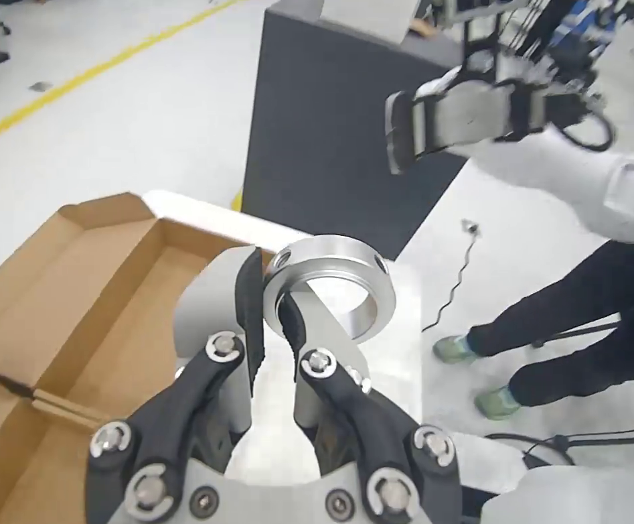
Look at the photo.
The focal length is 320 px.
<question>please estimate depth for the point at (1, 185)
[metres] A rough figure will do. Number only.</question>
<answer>1.3</answer>
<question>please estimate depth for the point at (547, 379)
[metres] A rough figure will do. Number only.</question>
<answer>1.2</answer>
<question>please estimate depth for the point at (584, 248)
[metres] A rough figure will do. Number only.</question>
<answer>2.4</answer>
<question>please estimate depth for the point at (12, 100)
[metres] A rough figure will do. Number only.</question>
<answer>1.7</answer>
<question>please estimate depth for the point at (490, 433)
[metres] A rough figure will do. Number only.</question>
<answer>1.3</answer>
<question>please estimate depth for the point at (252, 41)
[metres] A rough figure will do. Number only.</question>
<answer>3.3</answer>
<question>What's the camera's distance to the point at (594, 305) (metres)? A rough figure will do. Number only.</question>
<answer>1.0</answer>
